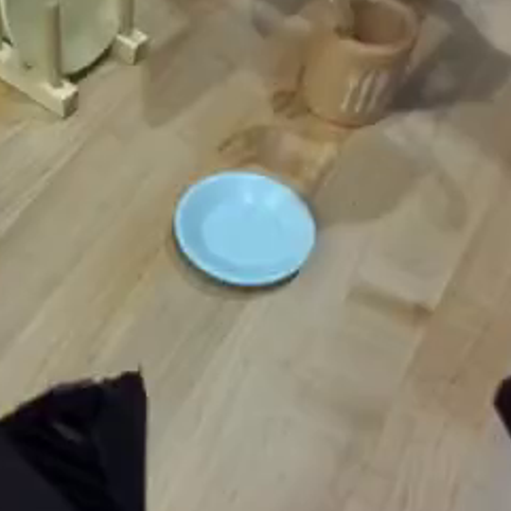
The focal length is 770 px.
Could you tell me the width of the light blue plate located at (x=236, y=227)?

Just about 0.079 m.

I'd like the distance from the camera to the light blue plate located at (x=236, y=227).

Close to 0.443 m.

